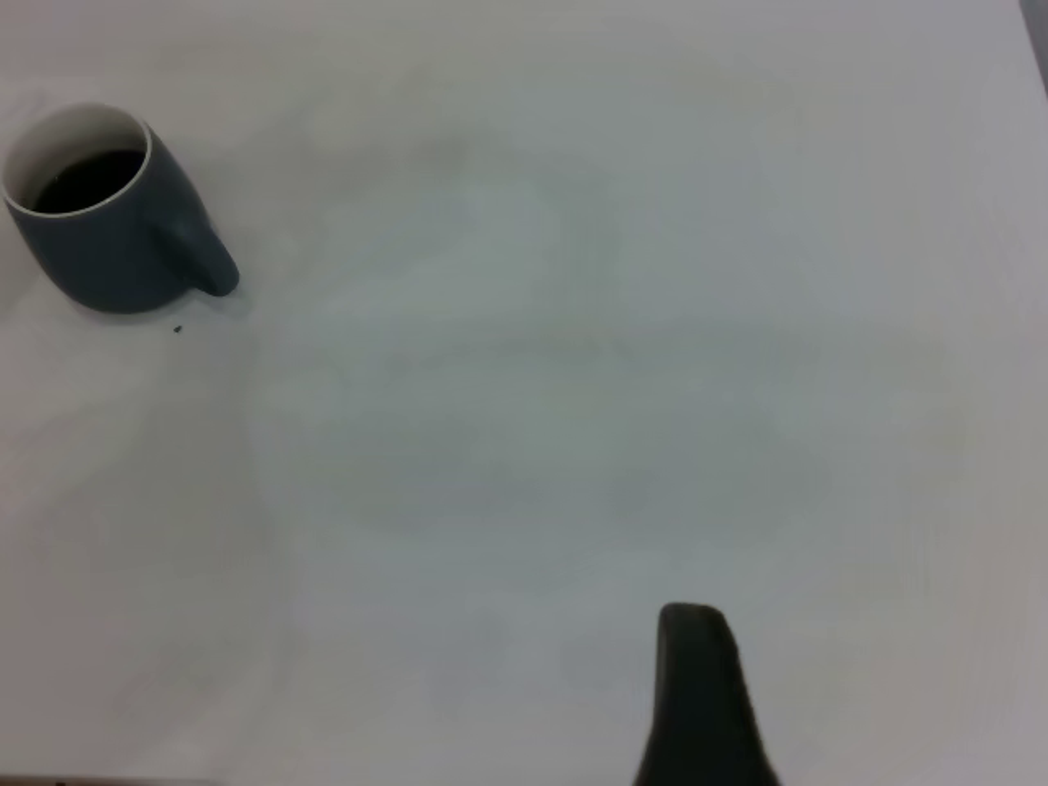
For a two-finger grasp, how wide is the handle at pixel (x=194, y=252), in metres? Just the number. 0.026
What is the longest measurement of the handle at pixel (x=194, y=252), in metres? Just the number. 0.046
